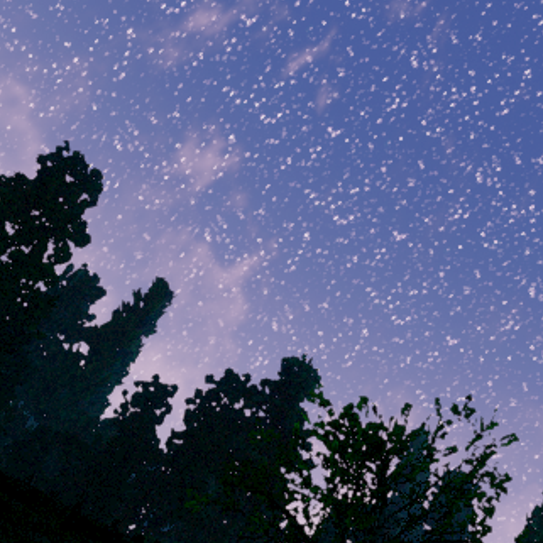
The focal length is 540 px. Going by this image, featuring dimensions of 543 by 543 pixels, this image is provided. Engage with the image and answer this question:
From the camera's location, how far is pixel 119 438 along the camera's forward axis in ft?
261

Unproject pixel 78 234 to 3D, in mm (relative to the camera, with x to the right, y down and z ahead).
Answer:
(-25593, -4347, 81431)

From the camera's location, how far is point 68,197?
83348 millimetres

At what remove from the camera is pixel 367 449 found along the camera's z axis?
1968cm

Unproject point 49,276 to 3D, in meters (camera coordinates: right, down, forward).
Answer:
(-28.26, 1.43, 77.85)

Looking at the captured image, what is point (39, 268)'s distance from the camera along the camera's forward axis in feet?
244

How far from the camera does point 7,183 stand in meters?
81.0

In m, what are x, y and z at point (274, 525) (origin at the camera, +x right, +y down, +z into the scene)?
(0.21, 10.16, 20.78)

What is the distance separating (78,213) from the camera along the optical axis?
84.5 meters

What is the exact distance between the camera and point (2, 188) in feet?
253

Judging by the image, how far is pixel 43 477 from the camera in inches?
3023

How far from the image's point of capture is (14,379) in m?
80.2
